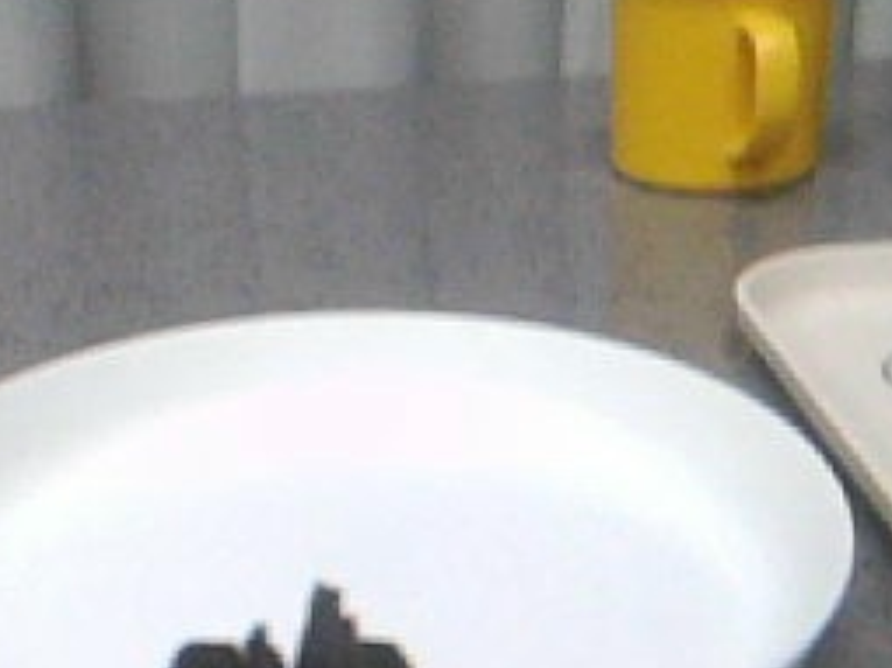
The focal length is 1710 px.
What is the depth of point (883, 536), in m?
0.342
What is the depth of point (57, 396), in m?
0.388
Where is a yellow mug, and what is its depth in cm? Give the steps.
Position in the image: (718, 12)
Edge pixels: (613, 62), (827, 62)
Span in pixels = 827 - 613 = 214 px
Actual span: about 6.7 cm
Depth = focal length * actual span / span in pixels = 1710 * 6.7 / 214 = 53.5 cm
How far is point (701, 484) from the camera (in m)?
0.349
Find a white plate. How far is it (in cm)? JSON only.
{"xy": [599, 547], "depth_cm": 33.9}
